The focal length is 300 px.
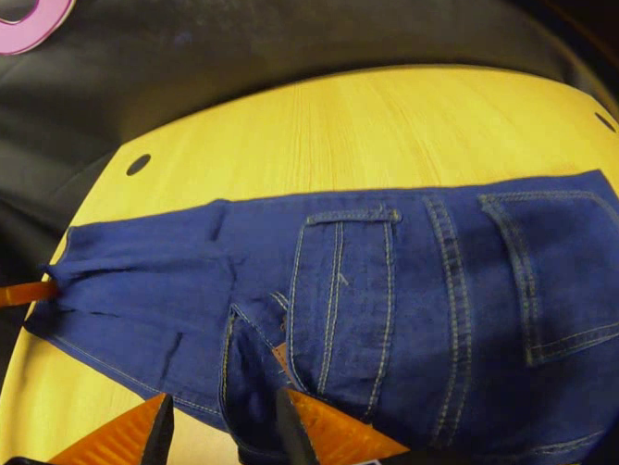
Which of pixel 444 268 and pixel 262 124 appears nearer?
pixel 444 268

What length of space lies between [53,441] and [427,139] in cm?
53.4

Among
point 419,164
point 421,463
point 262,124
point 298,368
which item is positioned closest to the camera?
point 421,463

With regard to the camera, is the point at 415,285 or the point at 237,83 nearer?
the point at 415,285

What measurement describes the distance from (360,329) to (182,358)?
0.437 ft

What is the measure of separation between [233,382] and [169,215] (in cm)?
20.8

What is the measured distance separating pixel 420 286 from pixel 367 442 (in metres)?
0.120

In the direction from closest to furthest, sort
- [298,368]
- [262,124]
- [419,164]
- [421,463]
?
1. [421,463]
2. [298,368]
3. [419,164]
4. [262,124]

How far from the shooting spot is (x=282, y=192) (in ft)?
0.896

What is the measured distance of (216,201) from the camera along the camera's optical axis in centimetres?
27.8

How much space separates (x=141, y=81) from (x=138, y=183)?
0.176 meters

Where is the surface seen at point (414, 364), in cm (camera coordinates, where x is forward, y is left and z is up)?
(15.1, -6.7, -8.1)

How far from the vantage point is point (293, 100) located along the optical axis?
1.199 ft

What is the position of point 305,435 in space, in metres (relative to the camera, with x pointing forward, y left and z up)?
(0.088, -0.005, -0.084)

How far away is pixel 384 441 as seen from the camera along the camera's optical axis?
0.080 meters

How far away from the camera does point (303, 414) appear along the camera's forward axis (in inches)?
4.09

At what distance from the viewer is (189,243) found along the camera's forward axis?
250 mm

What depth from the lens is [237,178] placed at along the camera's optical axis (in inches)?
11.97

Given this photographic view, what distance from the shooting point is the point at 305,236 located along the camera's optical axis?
22.4cm

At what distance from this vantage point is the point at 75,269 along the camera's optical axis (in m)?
0.265

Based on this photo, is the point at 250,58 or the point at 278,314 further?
the point at 250,58

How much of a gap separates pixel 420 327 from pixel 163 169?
36.4cm

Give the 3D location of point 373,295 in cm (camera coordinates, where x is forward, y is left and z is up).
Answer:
(18.4, -4.2, -4.3)
